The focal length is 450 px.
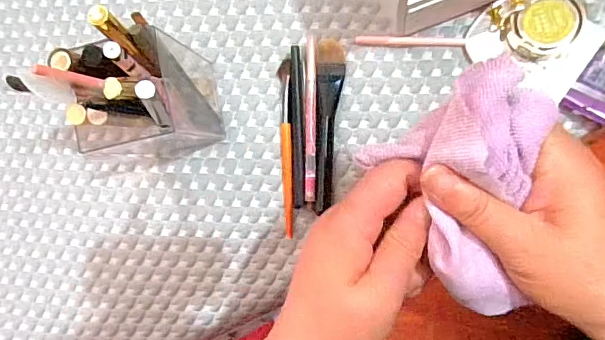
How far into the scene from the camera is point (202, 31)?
39.9cm

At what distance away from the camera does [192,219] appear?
399mm

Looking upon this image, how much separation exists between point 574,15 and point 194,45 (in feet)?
1.01

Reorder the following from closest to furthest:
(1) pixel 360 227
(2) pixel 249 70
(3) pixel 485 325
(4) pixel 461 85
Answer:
(4) pixel 461 85
(1) pixel 360 227
(3) pixel 485 325
(2) pixel 249 70

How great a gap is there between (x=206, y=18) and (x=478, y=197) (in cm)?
29.1

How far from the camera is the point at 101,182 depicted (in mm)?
412

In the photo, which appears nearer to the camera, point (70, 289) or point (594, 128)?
point (594, 128)

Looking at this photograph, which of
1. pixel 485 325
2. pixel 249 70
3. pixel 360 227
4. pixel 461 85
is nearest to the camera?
pixel 461 85

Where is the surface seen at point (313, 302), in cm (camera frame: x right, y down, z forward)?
(0.5, 6.8, 23.0)

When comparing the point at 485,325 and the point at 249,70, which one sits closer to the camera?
the point at 485,325

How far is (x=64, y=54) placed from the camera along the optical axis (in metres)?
0.29

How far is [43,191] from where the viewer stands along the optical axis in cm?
42.4

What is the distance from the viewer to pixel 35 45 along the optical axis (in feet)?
1.39

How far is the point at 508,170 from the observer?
208 mm

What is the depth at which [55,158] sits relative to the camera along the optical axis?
420 millimetres

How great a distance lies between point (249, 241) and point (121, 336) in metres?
0.16

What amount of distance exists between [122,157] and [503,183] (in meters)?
0.33

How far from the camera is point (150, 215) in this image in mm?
405

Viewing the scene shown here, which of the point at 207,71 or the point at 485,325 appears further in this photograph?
the point at 207,71

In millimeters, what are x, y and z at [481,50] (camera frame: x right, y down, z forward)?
(145, -97, 361)

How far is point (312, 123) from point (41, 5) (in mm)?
289

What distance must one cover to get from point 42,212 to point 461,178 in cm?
38.8

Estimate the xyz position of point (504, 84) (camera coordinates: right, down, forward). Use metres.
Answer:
(0.088, -0.037, 0.194)
